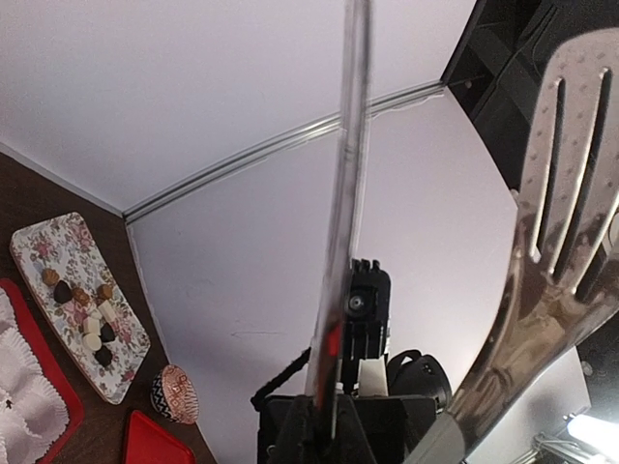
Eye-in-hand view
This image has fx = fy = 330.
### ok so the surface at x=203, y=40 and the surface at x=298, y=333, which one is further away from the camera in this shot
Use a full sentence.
In terms of distance to the camera, between the surface at x=203, y=40 and the surface at x=298, y=333 the larger belongs to the surface at x=298, y=333.

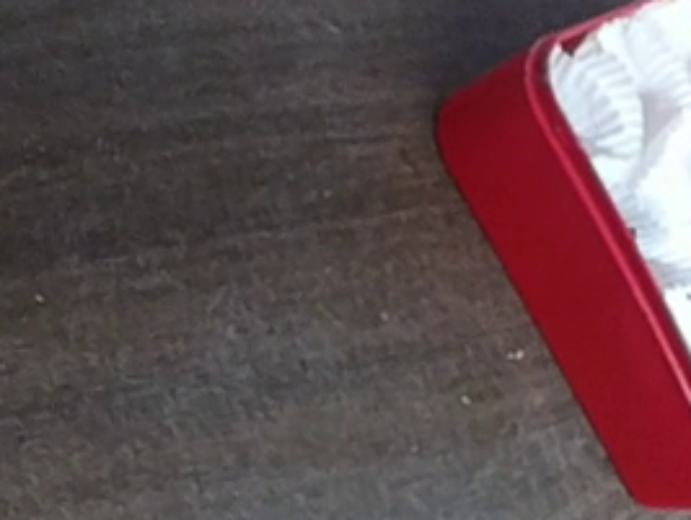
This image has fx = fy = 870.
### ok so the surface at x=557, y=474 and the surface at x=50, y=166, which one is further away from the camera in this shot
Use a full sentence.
In terms of distance to the camera, between the surface at x=557, y=474 and the surface at x=50, y=166 the larger belongs to the surface at x=557, y=474.

